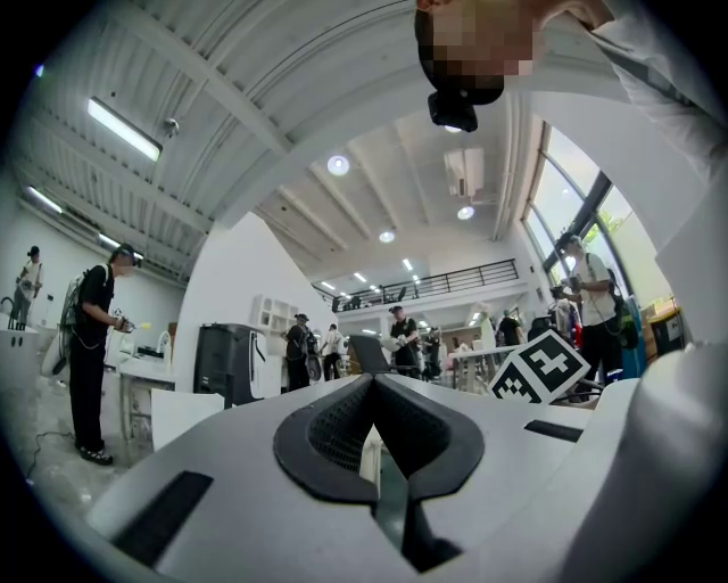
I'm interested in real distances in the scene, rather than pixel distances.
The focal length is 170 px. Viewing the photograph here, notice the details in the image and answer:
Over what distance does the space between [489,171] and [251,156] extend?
18.228 feet

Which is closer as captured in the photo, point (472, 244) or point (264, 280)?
point (264, 280)

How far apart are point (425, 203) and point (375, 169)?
6.818ft

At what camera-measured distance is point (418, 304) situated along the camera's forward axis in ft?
19.837

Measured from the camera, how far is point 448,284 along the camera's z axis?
5.851 m

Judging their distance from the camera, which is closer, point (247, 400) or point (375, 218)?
point (247, 400)

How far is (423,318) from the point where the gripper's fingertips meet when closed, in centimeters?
736.9

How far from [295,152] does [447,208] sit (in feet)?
18.539

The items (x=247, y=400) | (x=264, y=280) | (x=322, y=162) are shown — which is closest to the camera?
(x=247, y=400)

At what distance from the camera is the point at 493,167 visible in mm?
3511

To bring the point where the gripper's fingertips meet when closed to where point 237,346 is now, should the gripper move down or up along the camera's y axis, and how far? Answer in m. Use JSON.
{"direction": "down", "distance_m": 0.554}

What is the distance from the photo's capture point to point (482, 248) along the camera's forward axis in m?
5.600

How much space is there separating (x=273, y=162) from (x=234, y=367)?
2111 mm

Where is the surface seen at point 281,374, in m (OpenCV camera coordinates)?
(-1.560, 1.574, 2.839)

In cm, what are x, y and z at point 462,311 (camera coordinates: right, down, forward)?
(389.8, 86.5, 633.0)

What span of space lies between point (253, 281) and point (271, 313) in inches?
27.62

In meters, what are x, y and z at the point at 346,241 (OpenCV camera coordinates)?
(-0.799, -2.047, 7.145)

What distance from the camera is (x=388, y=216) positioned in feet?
19.602

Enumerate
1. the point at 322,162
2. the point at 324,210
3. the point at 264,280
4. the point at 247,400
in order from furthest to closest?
the point at 324,210
the point at 322,162
the point at 264,280
the point at 247,400

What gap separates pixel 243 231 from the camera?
2628mm

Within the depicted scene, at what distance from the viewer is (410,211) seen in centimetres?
567.6

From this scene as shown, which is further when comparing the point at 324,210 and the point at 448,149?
the point at 324,210

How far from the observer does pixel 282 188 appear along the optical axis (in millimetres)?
4416

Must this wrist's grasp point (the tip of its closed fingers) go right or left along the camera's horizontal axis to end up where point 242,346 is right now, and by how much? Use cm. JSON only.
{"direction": "left", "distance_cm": 135.3}

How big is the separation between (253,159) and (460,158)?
176.94 inches

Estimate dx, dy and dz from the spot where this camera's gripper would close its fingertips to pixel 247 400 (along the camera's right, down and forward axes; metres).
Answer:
(-1.299, 1.160, 1.367)

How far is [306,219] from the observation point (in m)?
5.620
